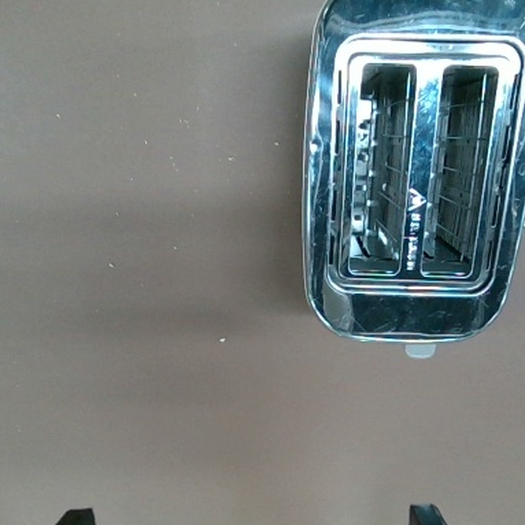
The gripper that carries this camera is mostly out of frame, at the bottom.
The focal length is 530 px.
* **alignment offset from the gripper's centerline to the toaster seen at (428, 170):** Right by 10.7 centimeters / up by 13.9 centimeters.
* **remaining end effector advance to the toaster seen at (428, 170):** 21.0 centimeters.
